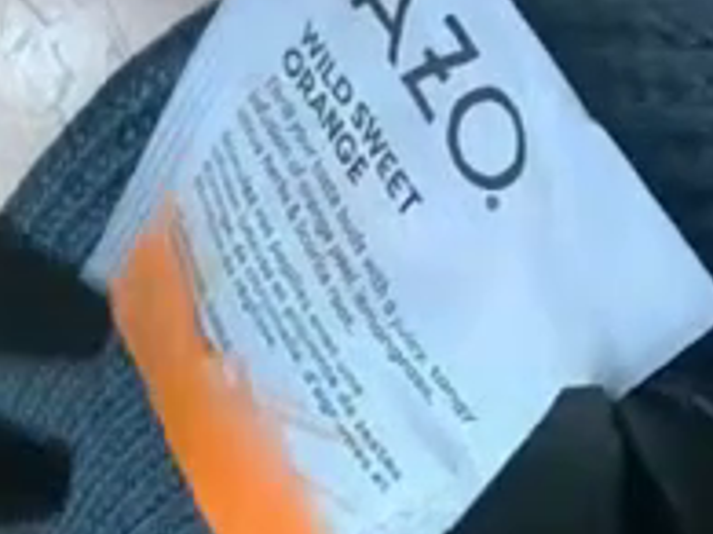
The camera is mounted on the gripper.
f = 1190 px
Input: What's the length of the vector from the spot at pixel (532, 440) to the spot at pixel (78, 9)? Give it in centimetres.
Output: 11.9 cm
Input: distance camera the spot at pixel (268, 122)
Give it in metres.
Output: 0.144 m
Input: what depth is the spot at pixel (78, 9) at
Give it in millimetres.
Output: 182 mm
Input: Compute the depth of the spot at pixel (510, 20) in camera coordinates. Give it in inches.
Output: 4.6 in
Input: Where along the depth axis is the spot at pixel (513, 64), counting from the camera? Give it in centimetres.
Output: 11.7 cm
